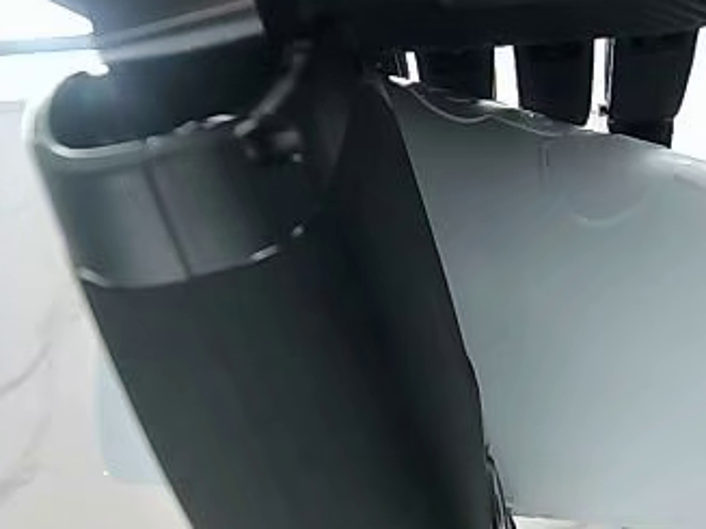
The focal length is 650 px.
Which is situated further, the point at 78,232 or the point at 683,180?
the point at 683,180

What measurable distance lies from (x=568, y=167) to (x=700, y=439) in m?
0.045

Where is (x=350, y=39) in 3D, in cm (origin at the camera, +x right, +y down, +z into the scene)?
(0.0, -2.1, 6.1)

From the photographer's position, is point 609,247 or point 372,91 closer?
point 372,91

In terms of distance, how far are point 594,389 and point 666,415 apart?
0.012m

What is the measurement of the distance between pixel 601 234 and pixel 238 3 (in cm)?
6.0

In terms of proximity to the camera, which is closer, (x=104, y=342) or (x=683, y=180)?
(x=104, y=342)

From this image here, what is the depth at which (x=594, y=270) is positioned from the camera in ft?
0.294

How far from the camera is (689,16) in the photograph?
0.063m

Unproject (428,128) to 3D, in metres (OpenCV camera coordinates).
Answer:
(0.011, -0.020, 0.094)

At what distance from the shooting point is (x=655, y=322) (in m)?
0.090

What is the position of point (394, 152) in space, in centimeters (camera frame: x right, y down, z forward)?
(0.4, -1.2, 6.7)

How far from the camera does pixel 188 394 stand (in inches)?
2.58

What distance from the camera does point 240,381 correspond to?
2.53 inches

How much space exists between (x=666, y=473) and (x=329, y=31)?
7.8 centimetres

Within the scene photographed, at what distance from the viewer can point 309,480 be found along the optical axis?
68 mm

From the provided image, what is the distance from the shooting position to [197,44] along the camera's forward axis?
0.058 metres

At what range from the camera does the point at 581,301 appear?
9.0 cm

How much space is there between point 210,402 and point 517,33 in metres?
0.049

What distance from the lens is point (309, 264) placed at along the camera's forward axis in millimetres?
60

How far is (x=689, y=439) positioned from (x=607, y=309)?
0.023 meters
